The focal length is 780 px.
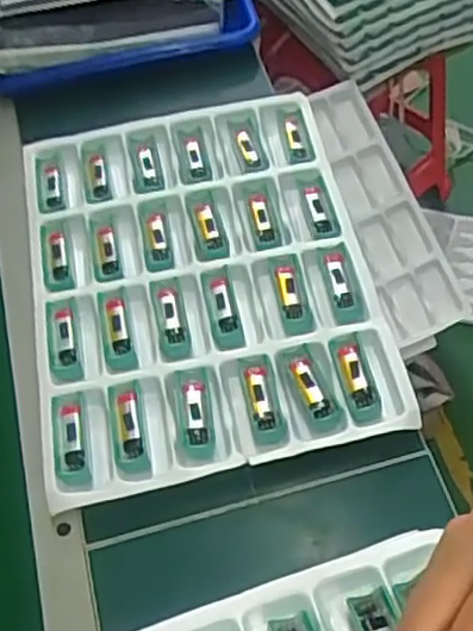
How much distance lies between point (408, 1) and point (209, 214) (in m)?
0.715

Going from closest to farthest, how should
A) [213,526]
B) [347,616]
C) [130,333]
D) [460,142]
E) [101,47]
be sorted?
1. [347,616]
2. [213,526]
3. [130,333]
4. [101,47]
5. [460,142]

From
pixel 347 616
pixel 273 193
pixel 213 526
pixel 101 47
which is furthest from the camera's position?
pixel 101 47

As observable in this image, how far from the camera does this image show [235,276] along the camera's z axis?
77.6cm

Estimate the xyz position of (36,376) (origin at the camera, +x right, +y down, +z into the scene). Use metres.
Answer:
(-0.174, 0.058, 0.704)

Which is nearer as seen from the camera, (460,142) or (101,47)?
(101,47)

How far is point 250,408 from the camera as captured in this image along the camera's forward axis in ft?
2.189

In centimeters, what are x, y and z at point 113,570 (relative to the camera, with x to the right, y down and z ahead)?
(-10.1, 21.0, 62.2)

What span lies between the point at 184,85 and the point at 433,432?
769mm

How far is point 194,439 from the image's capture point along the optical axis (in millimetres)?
653

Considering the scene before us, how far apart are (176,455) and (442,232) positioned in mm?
1238

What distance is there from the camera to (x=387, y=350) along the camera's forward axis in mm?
689

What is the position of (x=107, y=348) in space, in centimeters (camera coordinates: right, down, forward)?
(-11.6, 3.4, 73.1)

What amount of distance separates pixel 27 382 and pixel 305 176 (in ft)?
1.143

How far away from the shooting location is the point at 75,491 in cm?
63.5

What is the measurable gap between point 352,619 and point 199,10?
74.5 cm

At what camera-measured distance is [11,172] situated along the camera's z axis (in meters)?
0.880

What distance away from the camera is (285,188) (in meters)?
0.845

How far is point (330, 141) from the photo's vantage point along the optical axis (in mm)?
1332

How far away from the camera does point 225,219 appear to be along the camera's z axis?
82.0cm

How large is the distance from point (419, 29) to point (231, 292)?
82.4 cm

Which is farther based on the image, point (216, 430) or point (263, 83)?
point (263, 83)

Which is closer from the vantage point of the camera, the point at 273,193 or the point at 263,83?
the point at 273,193
